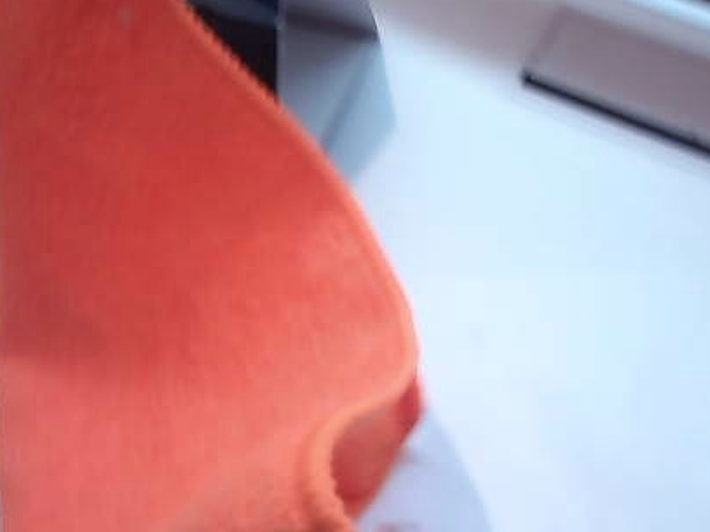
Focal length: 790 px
Input: What is the depth value of the surface at column 532, row 381? Use millimeters.
Output: 393 millimetres
Input: how far away is the surface at column 651, row 182 from the camera in this shot
Use millimeters.
Output: 477 millimetres
Input: From the camera, how far is the surface at column 498, row 388? Use millimeters.
Output: 391 millimetres
Input: I'd like the distance from the camera to the surface at column 398, row 220. Use millimeters.
Output: 456 millimetres
